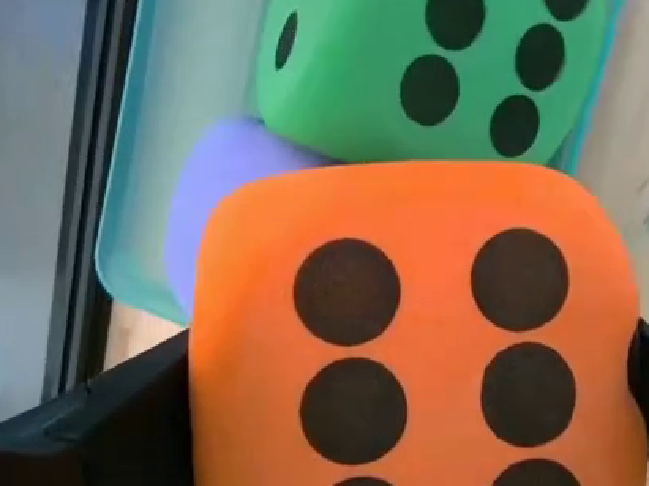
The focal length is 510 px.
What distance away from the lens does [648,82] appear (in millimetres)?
185

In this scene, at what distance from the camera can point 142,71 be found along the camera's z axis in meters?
0.300

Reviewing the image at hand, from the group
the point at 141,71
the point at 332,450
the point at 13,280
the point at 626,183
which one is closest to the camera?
the point at 332,450

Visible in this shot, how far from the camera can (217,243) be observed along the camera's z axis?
87mm

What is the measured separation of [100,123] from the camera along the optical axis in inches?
12.19

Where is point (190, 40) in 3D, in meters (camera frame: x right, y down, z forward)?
(-0.073, -0.111, 0.288)

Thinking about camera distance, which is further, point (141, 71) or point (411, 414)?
point (141, 71)

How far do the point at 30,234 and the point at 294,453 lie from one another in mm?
1781

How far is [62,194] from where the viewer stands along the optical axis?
155.5 centimetres

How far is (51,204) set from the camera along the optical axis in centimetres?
157.9

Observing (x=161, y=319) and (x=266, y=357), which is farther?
(x=161, y=319)

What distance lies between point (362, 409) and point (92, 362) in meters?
0.289

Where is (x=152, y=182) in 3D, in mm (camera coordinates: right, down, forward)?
(-98, -35, 304)

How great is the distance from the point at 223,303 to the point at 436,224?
0.123 feet

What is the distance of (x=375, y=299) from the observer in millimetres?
84

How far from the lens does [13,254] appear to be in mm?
1675

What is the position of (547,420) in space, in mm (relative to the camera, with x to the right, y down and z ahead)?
(38, 30, 83)

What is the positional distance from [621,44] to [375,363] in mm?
180

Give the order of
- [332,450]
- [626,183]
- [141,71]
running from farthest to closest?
[141,71]
[626,183]
[332,450]

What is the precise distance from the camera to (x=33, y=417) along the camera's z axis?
0.227ft

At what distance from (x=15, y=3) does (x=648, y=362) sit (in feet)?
6.388

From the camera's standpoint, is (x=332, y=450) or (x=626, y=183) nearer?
(x=332, y=450)

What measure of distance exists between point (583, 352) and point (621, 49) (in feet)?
0.521
